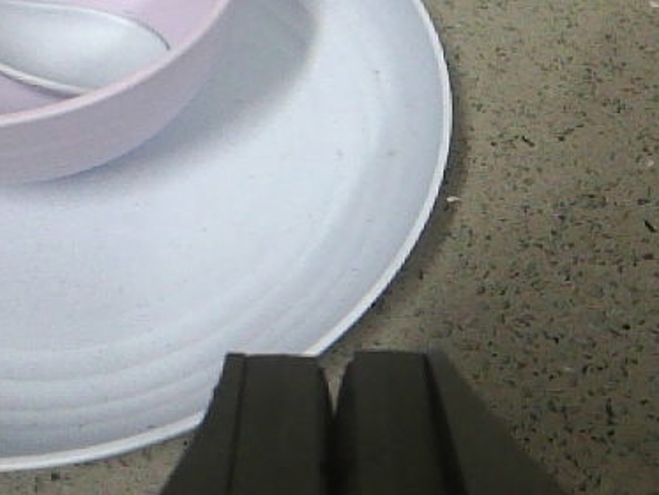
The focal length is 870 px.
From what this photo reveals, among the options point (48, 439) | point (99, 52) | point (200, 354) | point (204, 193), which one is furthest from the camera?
point (99, 52)

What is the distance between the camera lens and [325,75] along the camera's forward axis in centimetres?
28.0

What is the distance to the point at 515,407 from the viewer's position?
0.232 meters

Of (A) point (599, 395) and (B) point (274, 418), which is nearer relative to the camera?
(B) point (274, 418)

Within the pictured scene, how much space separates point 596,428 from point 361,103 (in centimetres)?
11.7

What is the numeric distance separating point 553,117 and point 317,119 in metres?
0.079

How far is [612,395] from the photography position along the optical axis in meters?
0.236

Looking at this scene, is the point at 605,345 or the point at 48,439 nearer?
the point at 48,439

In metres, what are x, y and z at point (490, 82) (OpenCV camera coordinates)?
(0.054, -0.056, 0.292)

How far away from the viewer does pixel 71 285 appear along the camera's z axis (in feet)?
0.787

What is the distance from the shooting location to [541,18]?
31.1 cm

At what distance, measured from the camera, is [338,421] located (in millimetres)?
98

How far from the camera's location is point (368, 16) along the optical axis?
0.920 feet

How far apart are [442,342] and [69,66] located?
146mm

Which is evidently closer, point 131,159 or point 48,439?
point 48,439

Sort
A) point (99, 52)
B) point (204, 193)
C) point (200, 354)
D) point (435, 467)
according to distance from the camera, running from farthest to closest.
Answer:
point (99, 52)
point (204, 193)
point (200, 354)
point (435, 467)

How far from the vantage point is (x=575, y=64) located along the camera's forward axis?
0.299m

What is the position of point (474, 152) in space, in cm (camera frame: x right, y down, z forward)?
(4.6, -3.0, 27.6)

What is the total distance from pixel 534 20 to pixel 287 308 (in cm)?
15.1

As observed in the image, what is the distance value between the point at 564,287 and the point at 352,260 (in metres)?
0.064

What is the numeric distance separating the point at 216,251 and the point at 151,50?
0.077 meters

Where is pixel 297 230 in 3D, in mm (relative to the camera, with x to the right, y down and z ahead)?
(-9, -5, 251)

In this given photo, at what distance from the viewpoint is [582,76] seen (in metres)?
0.296
